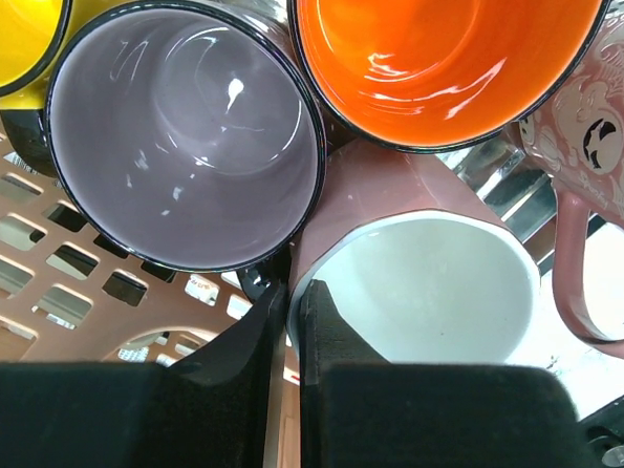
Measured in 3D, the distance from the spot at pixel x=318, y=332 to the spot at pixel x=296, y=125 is fourteen centimetres.
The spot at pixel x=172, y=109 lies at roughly twenty centimetres from the camera.
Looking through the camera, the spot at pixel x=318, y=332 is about nine centimetres away.
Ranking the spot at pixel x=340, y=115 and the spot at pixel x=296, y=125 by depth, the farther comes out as the spot at pixel x=296, y=125.
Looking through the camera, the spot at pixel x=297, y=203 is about fifteen centimetres away.
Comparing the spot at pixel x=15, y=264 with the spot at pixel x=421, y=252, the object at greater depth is the spot at pixel x=421, y=252.
